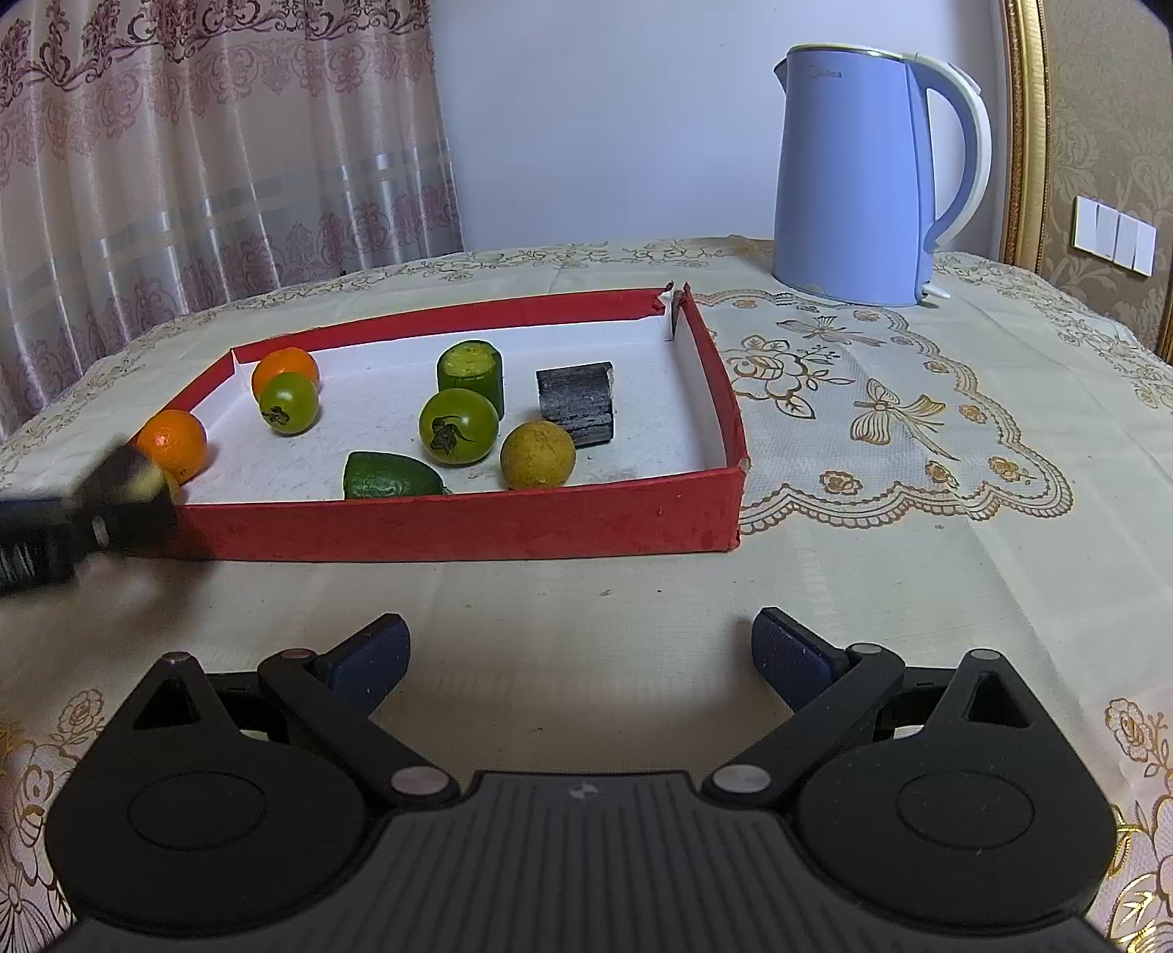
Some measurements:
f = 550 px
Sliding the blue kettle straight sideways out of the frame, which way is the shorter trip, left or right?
right
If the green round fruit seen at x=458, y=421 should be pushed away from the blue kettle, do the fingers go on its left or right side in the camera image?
right
